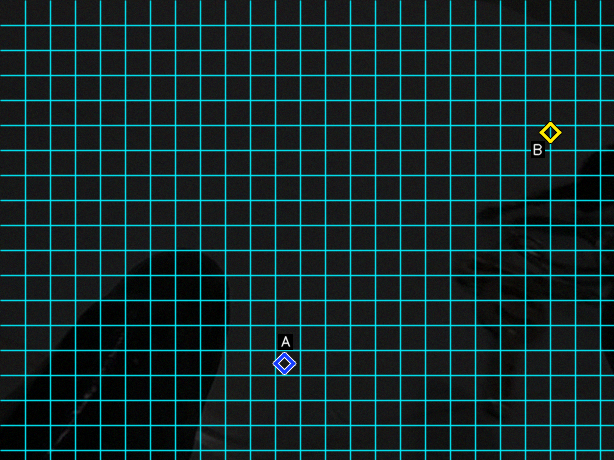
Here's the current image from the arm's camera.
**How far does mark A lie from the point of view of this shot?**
around 5.9 inches

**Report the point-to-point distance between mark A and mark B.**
around 10.7 inches

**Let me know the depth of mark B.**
around 14.1 inches

